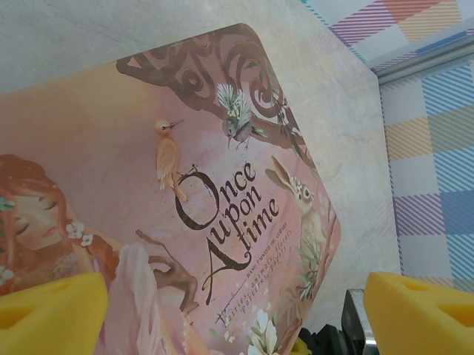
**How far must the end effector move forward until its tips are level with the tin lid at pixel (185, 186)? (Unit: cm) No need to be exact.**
5 cm more.

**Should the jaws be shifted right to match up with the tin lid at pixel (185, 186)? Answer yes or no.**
no

